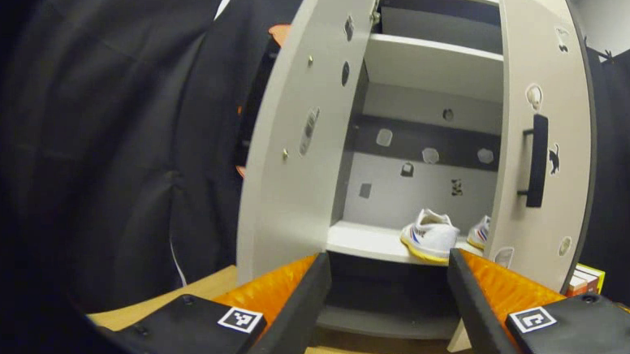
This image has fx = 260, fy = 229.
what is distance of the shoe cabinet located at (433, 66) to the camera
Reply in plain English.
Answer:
49.6 centimeters.
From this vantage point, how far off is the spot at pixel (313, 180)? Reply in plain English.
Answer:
About 31.8 centimeters from the camera.
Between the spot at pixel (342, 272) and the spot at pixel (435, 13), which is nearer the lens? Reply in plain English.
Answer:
the spot at pixel (435, 13)
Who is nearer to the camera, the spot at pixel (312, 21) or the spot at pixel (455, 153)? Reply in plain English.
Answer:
The spot at pixel (312, 21).
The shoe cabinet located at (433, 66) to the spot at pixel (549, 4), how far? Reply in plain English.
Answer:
About 37.9 centimeters.
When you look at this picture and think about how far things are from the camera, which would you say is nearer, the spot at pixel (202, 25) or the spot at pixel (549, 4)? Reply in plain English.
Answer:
The spot at pixel (549, 4) is the nearer one.
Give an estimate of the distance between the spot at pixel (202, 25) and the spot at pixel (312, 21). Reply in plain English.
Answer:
104.3 centimeters
